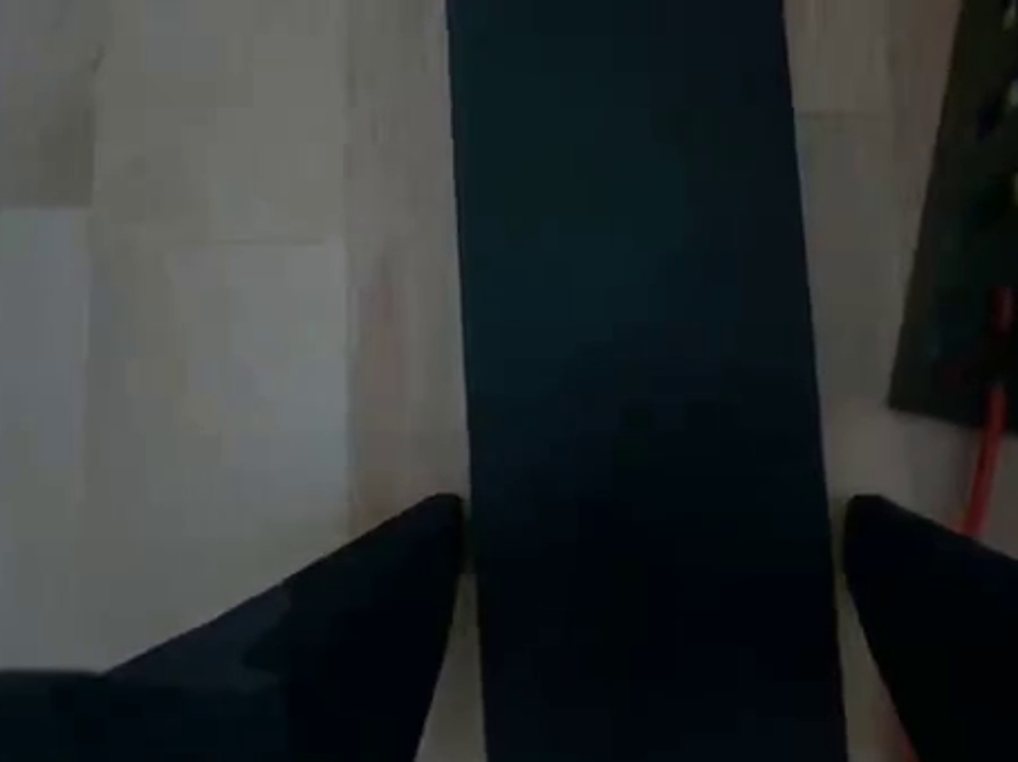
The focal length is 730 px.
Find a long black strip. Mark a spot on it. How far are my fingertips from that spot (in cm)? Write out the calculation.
Where the fingertips would meet: at (653, 531), depth ≈ 10.9 cm
Long black strip: at (653, 530), depth ≈ 10.2 cm
Forward = object depth - fingertip depth = 10.2 - 10.9 = -0.7 cm
Right of the fingertips ≈ -0.1 cm
Down from the fingertips ≈ -0.1 cm
Distance = √(forward² + right² + down²) = √((-0.7)² + (-0.1)² + (-0.1)²) = 0.7 cm
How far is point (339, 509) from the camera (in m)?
0.115
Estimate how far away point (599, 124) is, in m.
0.105
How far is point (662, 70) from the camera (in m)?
0.105
